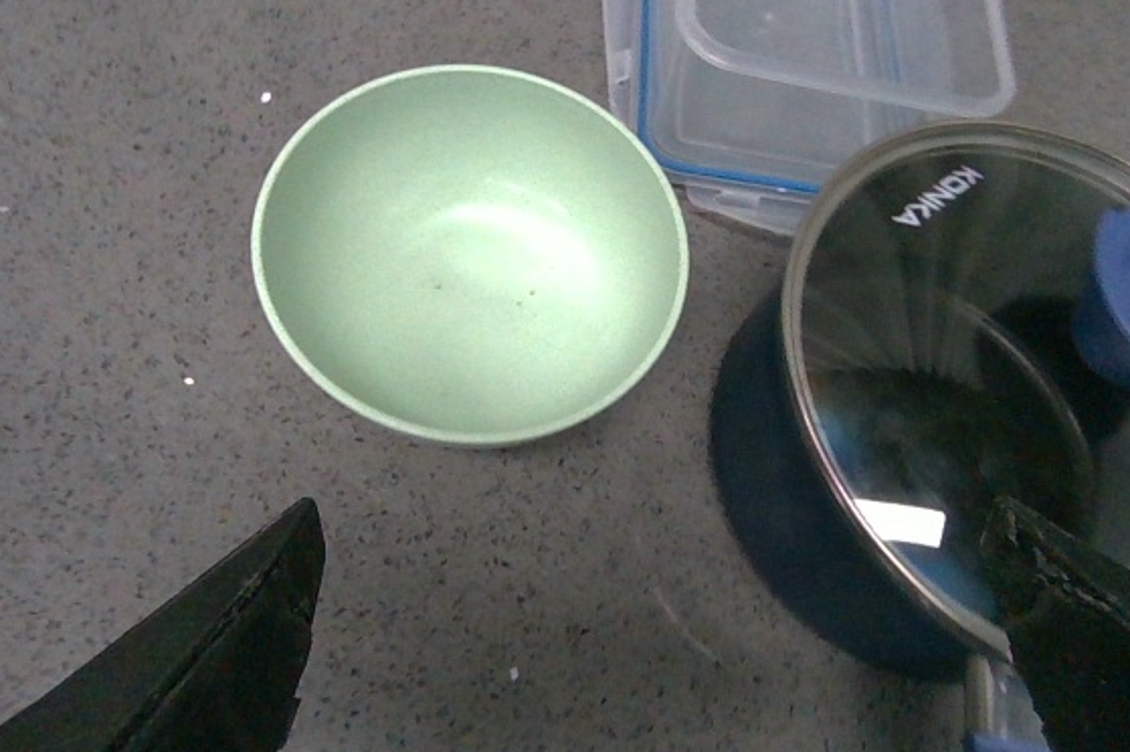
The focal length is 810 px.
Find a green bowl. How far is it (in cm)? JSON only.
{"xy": [469, 239], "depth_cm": 30.2}
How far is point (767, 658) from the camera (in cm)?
26.4
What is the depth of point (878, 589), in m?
0.210
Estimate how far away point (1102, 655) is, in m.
0.080
